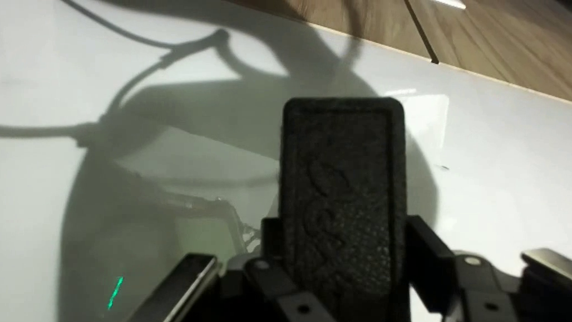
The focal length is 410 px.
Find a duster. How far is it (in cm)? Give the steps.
Location: (343, 167)
Edges: (279, 214), (406, 212)
Size in pixels = √((406 − 279)² + (214 − 212)²) = 127 px
True size ≈ 4.8 cm
Distance from the camera = focal length × true size / size in pixels = 410 × 4.8 / 127 = 15.5 cm
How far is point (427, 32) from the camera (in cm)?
64.6
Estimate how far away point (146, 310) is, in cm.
10.1
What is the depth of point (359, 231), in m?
0.153
